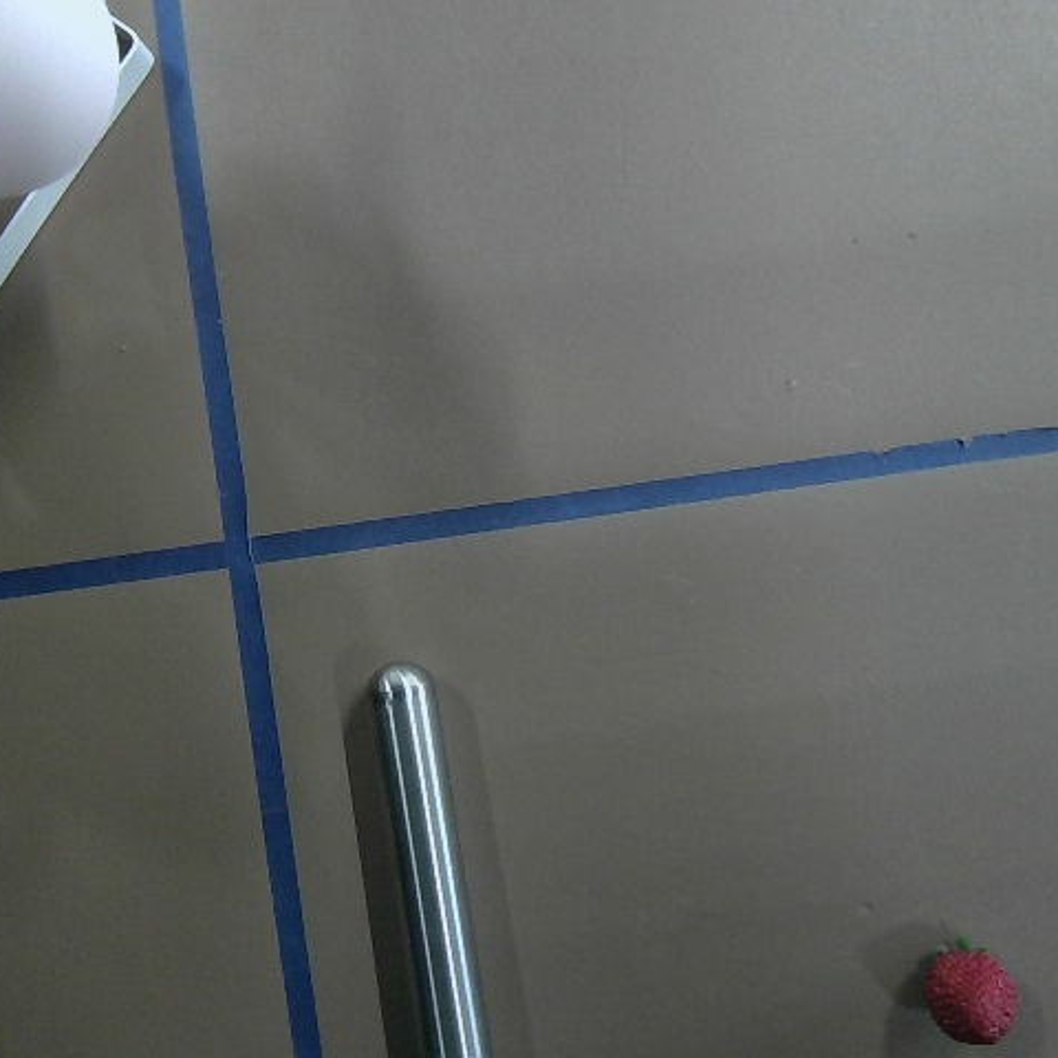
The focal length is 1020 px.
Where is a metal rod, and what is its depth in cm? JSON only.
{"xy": [406, 715], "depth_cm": 34.9}
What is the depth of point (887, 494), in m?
0.37
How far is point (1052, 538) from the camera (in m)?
0.37
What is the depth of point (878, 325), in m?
0.38
